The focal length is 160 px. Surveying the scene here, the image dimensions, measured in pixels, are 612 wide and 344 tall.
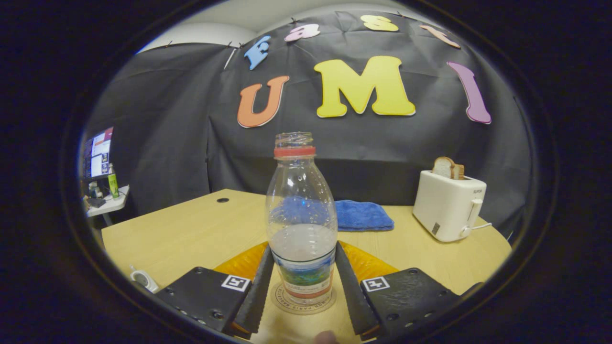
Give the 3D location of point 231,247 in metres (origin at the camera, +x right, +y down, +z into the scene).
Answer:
(-0.169, 0.181, 0.278)

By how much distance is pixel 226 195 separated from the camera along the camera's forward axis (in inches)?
27.04

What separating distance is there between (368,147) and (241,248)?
1.605ft

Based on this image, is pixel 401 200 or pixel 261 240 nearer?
pixel 261 240

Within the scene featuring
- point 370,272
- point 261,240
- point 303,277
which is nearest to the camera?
point 370,272

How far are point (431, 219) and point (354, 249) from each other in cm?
32.3

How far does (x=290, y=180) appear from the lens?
10.0cm

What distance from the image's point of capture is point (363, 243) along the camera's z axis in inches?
11.85

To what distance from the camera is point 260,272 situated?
0.080 m

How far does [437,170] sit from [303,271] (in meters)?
0.433

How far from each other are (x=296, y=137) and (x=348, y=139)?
443 millimetres

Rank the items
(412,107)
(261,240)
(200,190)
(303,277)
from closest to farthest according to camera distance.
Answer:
(303,277) < (261,240) < (412,107) < (200,190)

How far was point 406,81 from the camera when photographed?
0.356 meters

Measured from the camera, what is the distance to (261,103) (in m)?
0.686

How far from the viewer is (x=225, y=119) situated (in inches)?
32.18

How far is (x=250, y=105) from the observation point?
0.720m

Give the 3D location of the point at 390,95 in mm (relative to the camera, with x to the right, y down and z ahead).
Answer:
(287, -314, 401)

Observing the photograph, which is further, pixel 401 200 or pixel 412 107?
pixel 401 200

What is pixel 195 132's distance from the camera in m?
0.836

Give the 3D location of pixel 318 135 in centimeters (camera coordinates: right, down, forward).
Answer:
(4.0, -16.9, 55.4)

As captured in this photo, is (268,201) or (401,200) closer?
(268,201)

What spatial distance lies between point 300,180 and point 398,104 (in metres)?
0.510

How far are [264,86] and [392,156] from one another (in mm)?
742
